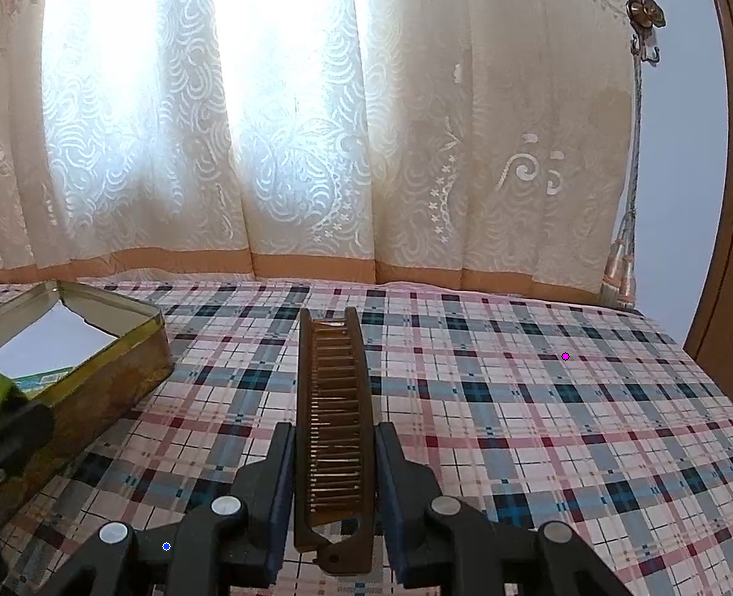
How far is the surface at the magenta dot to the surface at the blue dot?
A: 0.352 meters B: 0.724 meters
A
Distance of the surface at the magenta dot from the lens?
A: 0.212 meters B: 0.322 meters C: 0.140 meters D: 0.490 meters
B
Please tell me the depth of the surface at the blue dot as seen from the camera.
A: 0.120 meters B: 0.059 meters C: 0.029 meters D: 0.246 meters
B
